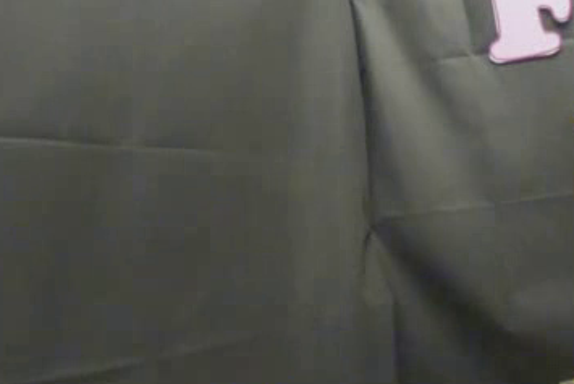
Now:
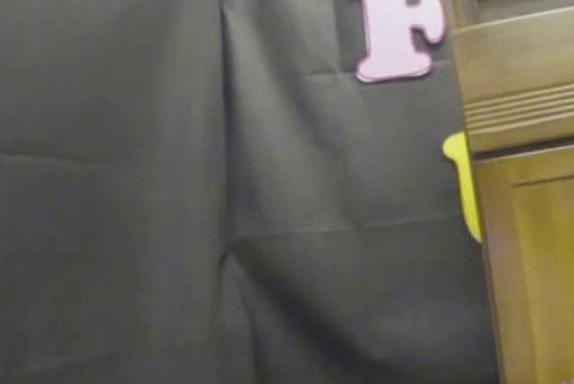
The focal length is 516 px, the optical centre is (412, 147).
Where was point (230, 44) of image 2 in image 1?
[362, 32]
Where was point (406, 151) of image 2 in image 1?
[540, 129]
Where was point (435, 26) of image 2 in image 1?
[562, 6]
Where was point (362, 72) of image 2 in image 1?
[494, 53]
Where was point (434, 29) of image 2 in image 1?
[560, 9]
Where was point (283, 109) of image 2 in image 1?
[421, 93]
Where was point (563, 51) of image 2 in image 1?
out of view
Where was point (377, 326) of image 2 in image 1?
[516, 302]
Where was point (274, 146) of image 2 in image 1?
[414, 129]
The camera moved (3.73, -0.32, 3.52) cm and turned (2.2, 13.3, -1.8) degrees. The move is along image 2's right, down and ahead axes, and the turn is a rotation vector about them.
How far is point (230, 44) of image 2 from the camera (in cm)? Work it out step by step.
Same point in image 1: (362, 32)
Lens distortion: too large to triangulate
Estimated depth ≈ 110.6 cm
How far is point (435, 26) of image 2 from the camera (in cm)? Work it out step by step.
Same point in image 1: (562, 6)
Lens distortion: too large to triangulate
Estimated depth ≈ 108.6 cm
